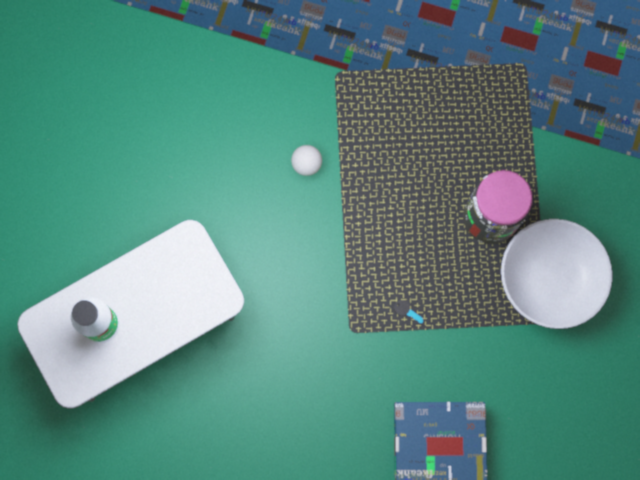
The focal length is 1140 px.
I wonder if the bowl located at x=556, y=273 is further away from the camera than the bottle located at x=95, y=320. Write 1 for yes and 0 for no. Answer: 1
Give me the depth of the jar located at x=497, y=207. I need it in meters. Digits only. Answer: 1.48
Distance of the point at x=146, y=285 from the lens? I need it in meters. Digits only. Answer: 1.49
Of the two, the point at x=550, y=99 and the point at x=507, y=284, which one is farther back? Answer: point at x=550, y=99
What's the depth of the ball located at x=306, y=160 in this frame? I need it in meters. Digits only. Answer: 1.58
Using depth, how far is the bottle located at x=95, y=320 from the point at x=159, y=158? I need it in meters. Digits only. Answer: 0.33
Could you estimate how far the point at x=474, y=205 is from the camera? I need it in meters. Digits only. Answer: 1.50
